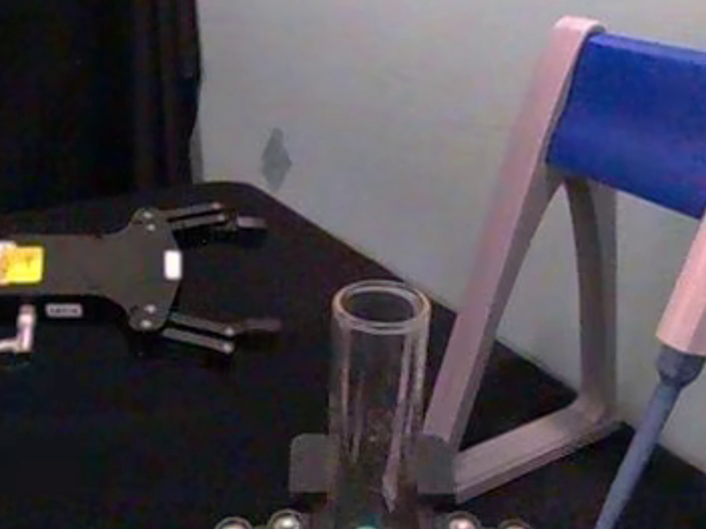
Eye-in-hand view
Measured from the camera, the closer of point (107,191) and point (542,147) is point (542,147).
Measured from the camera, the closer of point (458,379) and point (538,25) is point (458,379).
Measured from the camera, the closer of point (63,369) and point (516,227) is point (516,227).
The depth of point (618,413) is 55.5 centimeters.
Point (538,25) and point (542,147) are 18.8 centimeters apart.
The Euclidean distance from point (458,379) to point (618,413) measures 17.8 centimeters.
